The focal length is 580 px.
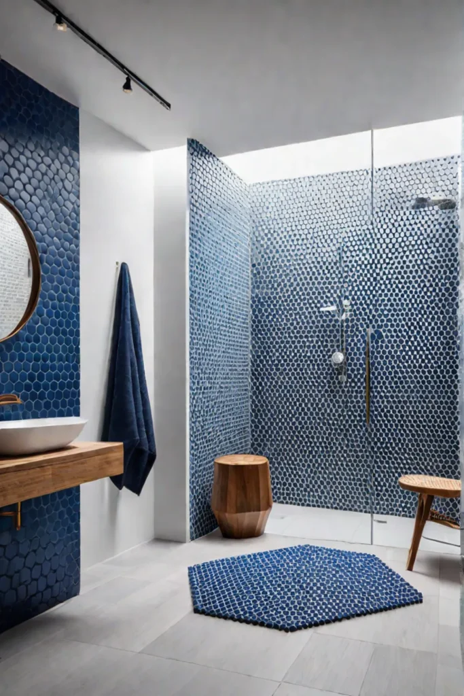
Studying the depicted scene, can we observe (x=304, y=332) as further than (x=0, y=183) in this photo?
Yes

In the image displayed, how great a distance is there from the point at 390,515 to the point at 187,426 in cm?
177

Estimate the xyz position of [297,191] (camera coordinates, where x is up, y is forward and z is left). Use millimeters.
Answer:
(1349, 4980, -562)

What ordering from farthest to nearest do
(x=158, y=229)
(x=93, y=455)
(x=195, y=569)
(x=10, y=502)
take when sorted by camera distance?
(x=158, y=229), (x=195, y=569), (x=93, y=455), (x=10, y=502)

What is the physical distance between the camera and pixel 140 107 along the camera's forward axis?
3.60 metres

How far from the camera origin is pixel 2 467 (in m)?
2.36

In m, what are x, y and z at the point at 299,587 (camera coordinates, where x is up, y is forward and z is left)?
(-1.36, 3.28, -0.38)

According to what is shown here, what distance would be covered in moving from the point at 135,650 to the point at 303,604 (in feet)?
3.06

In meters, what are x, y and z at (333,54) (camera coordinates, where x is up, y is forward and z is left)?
(1.51, 2.98, -0.53)

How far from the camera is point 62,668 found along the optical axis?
7.89 feet

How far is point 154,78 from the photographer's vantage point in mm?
3242

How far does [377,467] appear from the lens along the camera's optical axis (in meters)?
4.65

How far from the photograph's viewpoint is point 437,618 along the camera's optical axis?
2883 millimetres

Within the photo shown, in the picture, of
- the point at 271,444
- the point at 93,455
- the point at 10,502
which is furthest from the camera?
the point at 271,444

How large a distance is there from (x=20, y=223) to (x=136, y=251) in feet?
4.01

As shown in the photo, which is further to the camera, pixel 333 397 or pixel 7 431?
pixel 333 397

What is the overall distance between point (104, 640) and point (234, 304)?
2.91m

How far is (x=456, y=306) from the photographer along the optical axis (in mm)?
4422

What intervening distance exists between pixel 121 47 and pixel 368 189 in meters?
2.43

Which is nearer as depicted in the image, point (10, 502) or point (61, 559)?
point (10, 502)

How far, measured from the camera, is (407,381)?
14.9 feet

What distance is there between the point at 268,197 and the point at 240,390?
5.65 ft

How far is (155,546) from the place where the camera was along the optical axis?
4.09 metres
